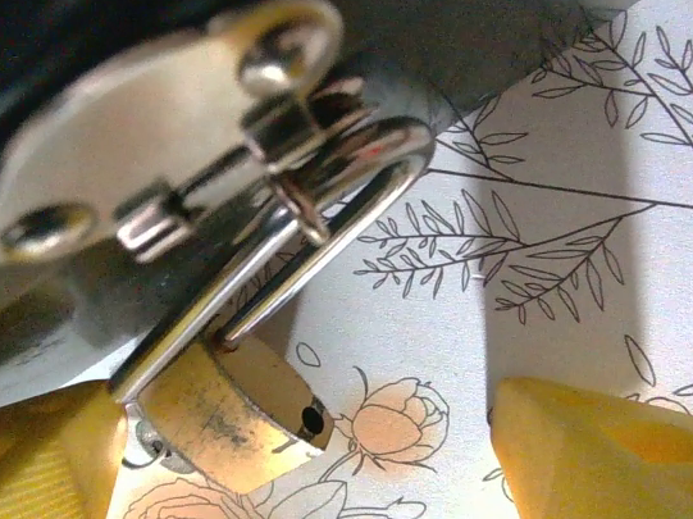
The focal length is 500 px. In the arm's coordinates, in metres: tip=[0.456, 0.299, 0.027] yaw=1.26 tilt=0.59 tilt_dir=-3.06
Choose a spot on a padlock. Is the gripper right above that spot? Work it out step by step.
Padlock: at (227, 414)
Where the gripper would land: (311, 401)
Offset right in the picture ~ -0.012 m
Offset up in the picture ~ 0.000 m
Picture right, in the arm's axes = (cos(yaw), sin(yaw)) = (cos(1.26), sin(1.26)) = (0.306, 0.952)
Picture up, in the arm's axes = (-sin(yaw), cos(yaw)) = (-0.952, 0.306)
Move = offset right * picture right + offset up * picture up = -0.012 * (0.306, 0.952) + 0.000 * (-0.952, 0.306) = (-0.004, -0.011) m
New position = tip + move = (0.456, 0.299) + (-0.004, -0.011) = (0.452, 0.288) m
Length of the move = sqrt((-0.004)**2 + (-0.011)**2) = 0.012 m
Lined up (within 0.02 m)? 0.012 < 0.02, so yes
